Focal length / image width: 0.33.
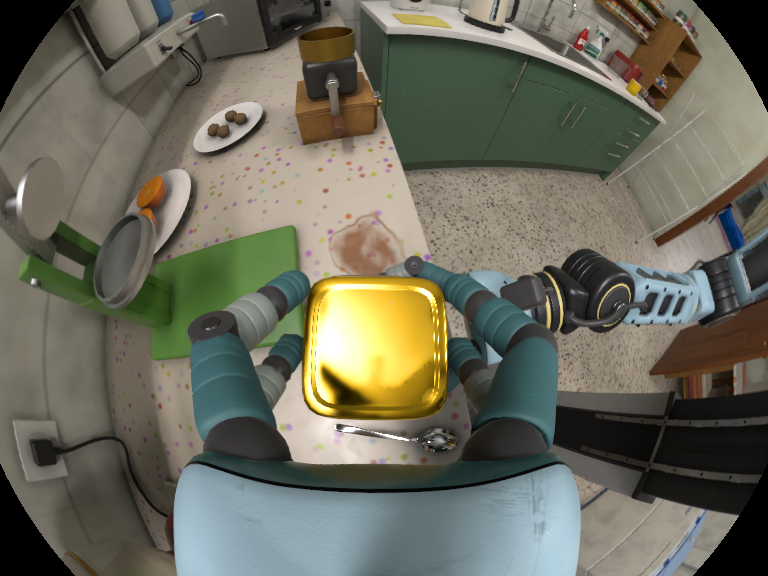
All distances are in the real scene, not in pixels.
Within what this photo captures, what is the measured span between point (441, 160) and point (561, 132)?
0.800 m

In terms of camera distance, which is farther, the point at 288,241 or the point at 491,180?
the point at 491,180

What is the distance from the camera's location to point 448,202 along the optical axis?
1361mm

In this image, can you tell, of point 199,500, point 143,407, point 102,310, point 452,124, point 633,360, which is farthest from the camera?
point 633,360

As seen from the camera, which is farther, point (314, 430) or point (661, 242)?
point (661, 242)

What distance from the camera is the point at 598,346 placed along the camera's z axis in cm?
114.6

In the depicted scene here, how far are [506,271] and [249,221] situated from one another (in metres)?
1.261

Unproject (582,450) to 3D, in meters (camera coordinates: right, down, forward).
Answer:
(0.457, 0.374, 0.372)

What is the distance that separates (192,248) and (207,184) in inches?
4.94

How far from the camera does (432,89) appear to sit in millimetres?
808

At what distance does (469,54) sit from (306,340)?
111.3cm

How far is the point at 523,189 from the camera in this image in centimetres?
143.6

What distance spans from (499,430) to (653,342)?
95.19 inches

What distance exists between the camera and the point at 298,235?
31.6 cm

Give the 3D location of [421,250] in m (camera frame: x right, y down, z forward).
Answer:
(0.047, -0.047, 0.316)

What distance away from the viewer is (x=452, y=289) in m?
0.111

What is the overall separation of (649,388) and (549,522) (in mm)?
2359

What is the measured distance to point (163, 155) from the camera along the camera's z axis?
371mm

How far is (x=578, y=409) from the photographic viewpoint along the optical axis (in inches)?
18.63

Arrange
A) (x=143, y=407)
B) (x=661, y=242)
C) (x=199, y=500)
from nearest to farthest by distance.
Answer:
(x=199, y=500), (x=143, y=407), (x=661, y=242)

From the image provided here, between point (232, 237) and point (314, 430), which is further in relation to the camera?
point (232, 237)

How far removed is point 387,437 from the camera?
0.793ft

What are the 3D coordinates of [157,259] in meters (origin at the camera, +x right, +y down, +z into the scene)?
(-0.371, -0.047, 0.299)
